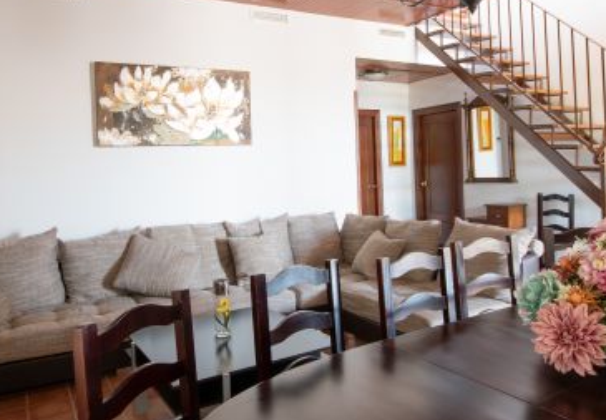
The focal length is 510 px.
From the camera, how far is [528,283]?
1439mm

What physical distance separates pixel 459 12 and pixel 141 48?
370 centimetres

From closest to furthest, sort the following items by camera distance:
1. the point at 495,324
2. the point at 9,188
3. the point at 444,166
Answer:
the point at 495,324, the point at 9,188, the point at 444,166

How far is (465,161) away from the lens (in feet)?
23.5

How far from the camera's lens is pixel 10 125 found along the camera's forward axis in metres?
3.80

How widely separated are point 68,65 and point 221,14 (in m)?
1.49

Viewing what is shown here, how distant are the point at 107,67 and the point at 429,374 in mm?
3744

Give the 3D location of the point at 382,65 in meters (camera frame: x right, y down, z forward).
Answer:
(0.96, -1.77, 6.04)

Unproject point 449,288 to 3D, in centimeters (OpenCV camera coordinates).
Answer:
(56, 29, 200)

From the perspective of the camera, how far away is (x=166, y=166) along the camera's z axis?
14.6 ft

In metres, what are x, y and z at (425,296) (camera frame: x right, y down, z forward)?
(0.45, 0.31, 1.92)

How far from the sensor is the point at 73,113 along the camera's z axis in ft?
13.2

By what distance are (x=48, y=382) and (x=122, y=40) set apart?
272cm

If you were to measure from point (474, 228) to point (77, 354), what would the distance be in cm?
321

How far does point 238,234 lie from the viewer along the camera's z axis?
179 inches

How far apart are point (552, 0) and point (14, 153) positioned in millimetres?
6134

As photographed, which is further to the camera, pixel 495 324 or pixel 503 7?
pixel 503 7

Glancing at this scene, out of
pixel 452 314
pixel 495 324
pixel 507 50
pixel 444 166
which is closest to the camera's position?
pixel 495 324

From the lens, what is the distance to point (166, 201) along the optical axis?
4.45 metres

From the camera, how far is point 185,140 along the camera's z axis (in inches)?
177

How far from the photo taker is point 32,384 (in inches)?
123

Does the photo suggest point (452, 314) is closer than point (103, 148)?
Yes
